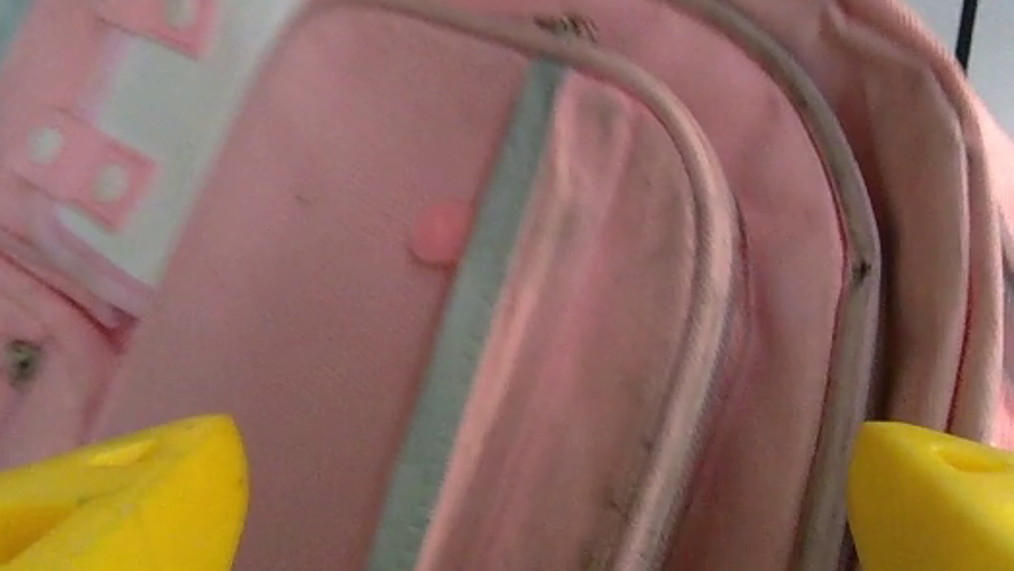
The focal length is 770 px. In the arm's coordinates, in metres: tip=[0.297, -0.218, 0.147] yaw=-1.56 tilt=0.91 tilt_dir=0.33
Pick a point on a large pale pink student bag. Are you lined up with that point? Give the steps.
Large pale pink student bag: at (386, 120)
Where the gripper would land if it went straight down: (640, 469)
Gap right in the picture ~ -0.061 m
Gap up in the picture ~ 0.081 m
Picture right, in the arm's axes = (cos(yaw), sin(yaw)) = (cos(-1.56), sin(-1.56)) = (0.011, -1.000)
Picture up, in the arm's axes = (-sin(yaw), cos(yaw)) = (1.000, 0.011)
Move = gap right * picture right + gap up * picture up = -0.061 * (0.011, -1.000) + 0.081 * (1.000, 0.011) = (0.080, 0.062) m
New position = tip + move = (0.297, -0.218) + (0.080, 0.062) = (0.377, -0.156) m
Length of the move = sqrt(0.080**2 + 0.062**2) = 0.101 m
Lined up (within 0.02 m)? 0.101 >= 0.02, so no
